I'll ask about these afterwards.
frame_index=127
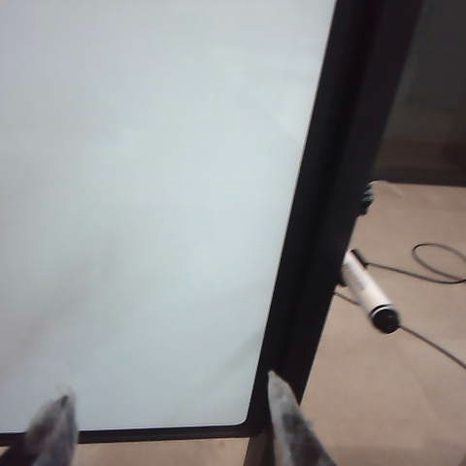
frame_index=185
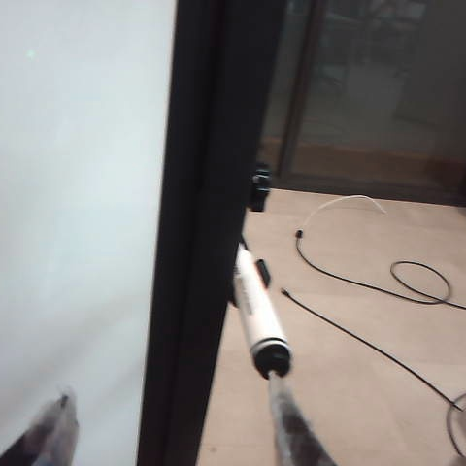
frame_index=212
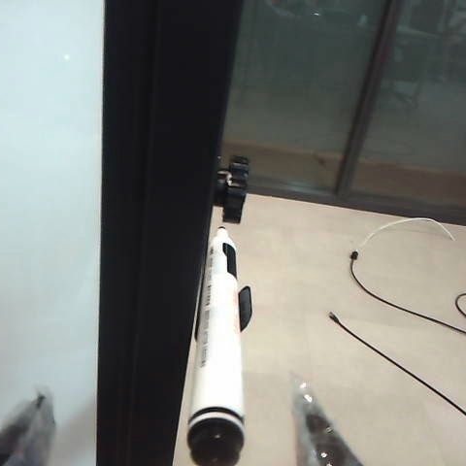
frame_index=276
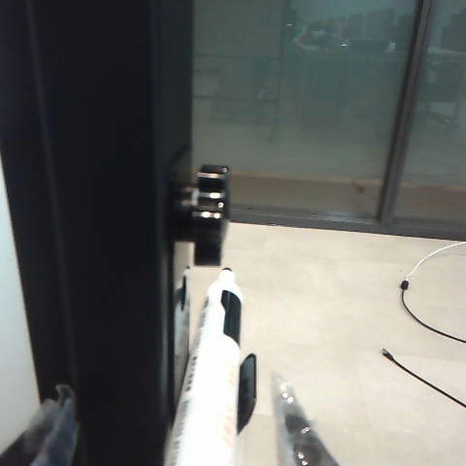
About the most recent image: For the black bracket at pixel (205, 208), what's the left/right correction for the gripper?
0.7 centimeters to the right
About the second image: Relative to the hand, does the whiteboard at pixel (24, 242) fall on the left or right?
Left
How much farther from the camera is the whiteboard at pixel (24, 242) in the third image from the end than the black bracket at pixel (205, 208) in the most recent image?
10.9 centimeters
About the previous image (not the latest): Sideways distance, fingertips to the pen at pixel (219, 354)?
0.9 centimeters to the right
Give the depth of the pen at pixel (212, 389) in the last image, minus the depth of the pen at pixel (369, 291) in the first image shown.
-14.9 centimeters
